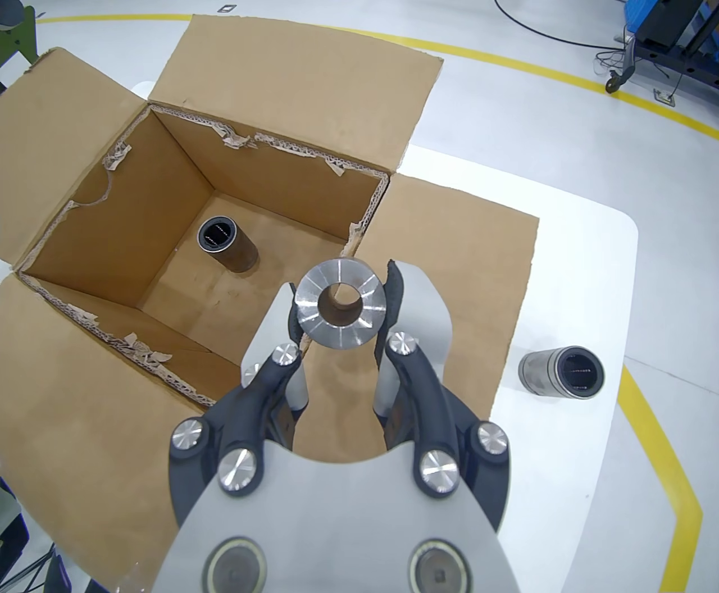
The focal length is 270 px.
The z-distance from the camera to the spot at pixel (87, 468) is 16.4 centimeters.
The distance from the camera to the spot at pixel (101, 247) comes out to 30.1 centimeters.
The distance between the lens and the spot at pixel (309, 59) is 24.6 centimeters.
